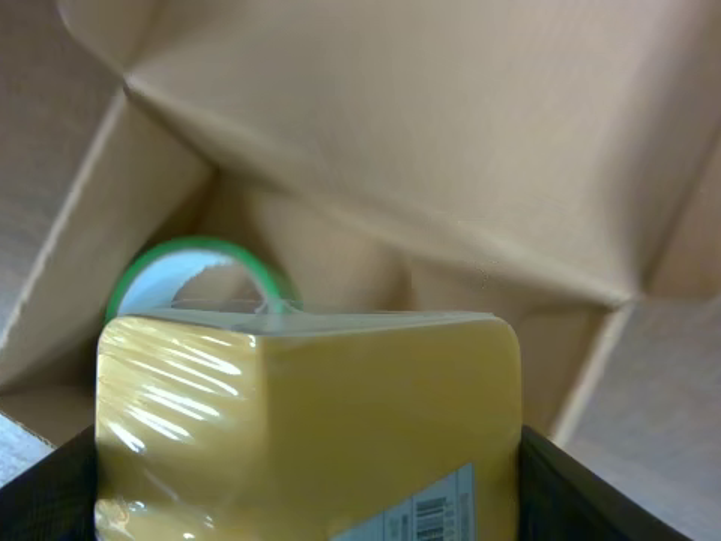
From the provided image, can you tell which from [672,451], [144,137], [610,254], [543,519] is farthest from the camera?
[672,451]

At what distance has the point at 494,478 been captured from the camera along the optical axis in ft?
0.276

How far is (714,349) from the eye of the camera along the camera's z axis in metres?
0.250

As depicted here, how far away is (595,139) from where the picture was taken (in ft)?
0.535

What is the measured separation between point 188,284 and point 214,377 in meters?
0.216

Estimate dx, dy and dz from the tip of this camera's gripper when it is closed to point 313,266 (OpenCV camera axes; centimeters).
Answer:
(-1.7, -3.7, 17.2)

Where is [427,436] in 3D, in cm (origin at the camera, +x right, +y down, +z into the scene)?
(1.0, 2.6, 7.8)

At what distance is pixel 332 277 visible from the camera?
265 mm

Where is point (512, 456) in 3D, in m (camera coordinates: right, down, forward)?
(0.026, 0.032, 0.088)

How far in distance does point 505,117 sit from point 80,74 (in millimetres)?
261

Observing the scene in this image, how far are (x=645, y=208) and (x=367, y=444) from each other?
13.2 centimetres

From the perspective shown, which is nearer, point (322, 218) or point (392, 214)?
point (392, 214)

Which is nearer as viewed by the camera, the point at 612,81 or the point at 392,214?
the point at 612,81

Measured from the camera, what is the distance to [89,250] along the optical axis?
19.2 cm

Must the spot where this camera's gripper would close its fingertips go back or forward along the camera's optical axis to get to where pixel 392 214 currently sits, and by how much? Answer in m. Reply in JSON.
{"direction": "forward", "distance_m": 0.101}

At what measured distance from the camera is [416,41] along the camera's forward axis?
16.9 centimetres

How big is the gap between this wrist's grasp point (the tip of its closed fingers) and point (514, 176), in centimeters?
11.2

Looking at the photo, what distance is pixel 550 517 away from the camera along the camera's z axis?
0.255 feet

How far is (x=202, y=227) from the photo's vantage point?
0.270 m

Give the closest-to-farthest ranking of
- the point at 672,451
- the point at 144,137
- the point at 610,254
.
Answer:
the point at 610,254 < the point at 144,137 < the point at 672,451

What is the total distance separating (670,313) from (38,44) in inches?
15.46

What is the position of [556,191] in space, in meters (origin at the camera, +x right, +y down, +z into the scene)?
(0.062, -0.025, 0.163)

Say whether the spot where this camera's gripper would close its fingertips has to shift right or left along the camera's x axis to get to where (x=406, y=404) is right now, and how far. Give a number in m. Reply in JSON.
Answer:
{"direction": "right", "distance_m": 0.017}

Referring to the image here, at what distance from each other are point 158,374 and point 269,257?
19.8cm

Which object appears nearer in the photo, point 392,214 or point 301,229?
point 392,214

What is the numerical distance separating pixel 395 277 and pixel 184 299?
120mm

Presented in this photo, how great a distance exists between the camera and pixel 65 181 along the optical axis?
280 millimetres
